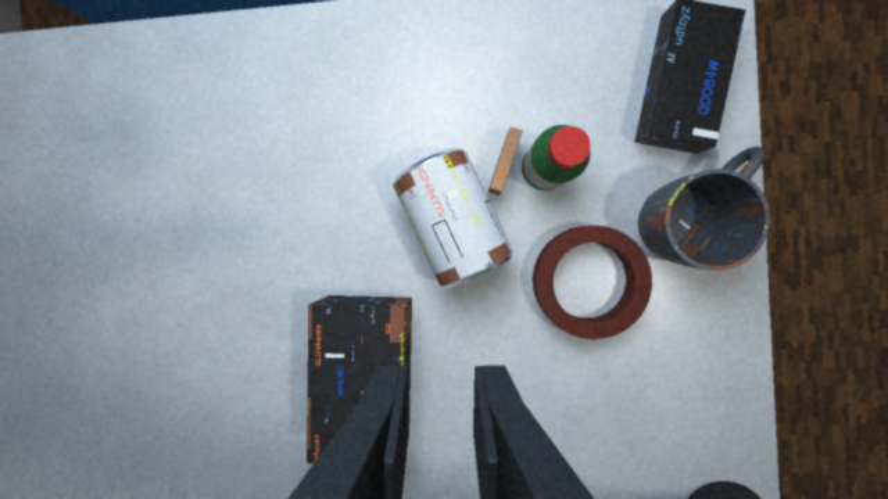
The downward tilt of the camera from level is 87°.
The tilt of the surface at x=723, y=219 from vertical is 7°.
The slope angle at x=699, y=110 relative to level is 0°.
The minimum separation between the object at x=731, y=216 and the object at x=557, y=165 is 0.073 m.
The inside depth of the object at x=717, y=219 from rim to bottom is 0.065 m.
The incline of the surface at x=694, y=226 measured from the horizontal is 0°.
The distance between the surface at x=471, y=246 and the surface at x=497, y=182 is 0.072 m.
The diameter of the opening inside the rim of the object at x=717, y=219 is 0.077 m.
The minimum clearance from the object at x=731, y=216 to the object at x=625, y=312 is 0.009 m.
